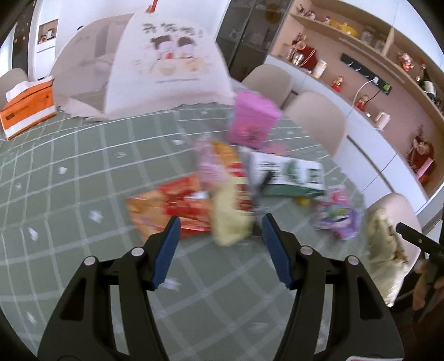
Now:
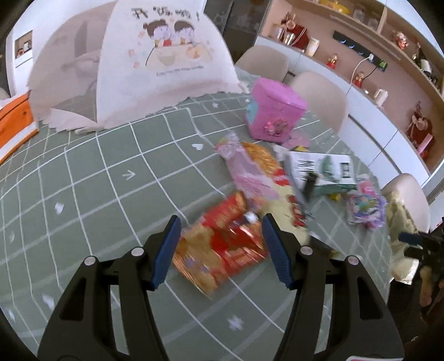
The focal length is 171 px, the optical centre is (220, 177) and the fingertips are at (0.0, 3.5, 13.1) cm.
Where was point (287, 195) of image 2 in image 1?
[237, 184]
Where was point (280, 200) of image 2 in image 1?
[228, 187]
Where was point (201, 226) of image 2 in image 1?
[155, 192]
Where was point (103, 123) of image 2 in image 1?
[108, 115]
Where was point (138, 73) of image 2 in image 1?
[142, 79]
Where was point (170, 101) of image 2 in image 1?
[165, 106]
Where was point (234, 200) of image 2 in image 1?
[189, 180]
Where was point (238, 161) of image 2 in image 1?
[204, 154]
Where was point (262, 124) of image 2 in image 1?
[236, 129]
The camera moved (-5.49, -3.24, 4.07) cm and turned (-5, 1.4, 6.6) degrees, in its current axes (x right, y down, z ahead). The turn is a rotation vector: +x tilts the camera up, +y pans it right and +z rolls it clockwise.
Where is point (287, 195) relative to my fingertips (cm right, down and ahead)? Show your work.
Same point in image 1: (237, 184)
Lens distortion: too large to triangulate
Depth by eye ≈ 17.6 cm
Right of the camera ≈ 7.4 cm
Down from the camera ≈ 2.0 cm
Offset = (right, down, depth) − fingertips = (7.4, 2.0, 17.6) − (0.0, 3.5, 13.1) = (7.4, -1.5, 4.5) cm
Between the fingers? no
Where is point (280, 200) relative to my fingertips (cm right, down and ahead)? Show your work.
Same point in image 1: (228, 187)
Lens distortion: small
Without the rotation = (228, 187) rotated by (5, -1.4, -6.6) degrees = (224, 171)
Shift in x = 224 − 280 = -56 px
Pixels from centre = 224 − 220 = 4 px
Depth = (focal length × move right − pixels from centre × move ahead) / shift = (171 × (-5.49) − 4 × 4.07) / (-56) = (-938.79 − 16.28) / (-56) = -955.07 / (-56) = 17.1 cm
Right of the camera ≈ 6.4 cm
Down from the camera ≈ 2.5 cm
Offset = (right, down, depth) − fingertips = (6.4, 2.5, 17.1) − (0.0, 3.5, 13.1) = (6.4, -1.0, 4.0) cm
Between the fingers? no
